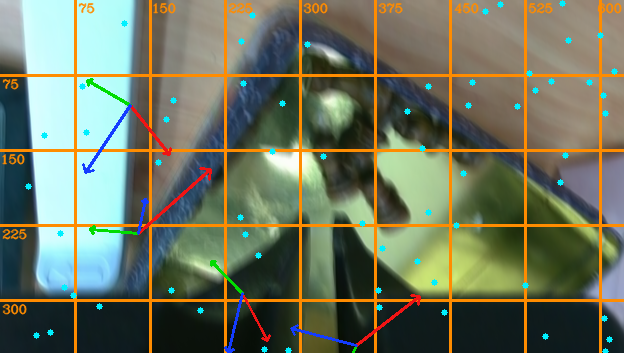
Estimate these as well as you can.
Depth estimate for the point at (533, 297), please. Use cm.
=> 3.3
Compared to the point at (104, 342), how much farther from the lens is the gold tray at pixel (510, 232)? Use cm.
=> 18.9
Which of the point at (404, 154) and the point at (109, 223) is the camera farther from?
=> point at (404, 154)
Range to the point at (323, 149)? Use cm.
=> 16.8
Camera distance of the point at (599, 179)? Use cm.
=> 20.1
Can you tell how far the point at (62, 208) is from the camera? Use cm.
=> 15.6
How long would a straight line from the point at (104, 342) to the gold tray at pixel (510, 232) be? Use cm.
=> 22.7
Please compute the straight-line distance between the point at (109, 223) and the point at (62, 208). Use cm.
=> 1.7
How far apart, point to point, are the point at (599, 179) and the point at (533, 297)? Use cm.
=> 21.2
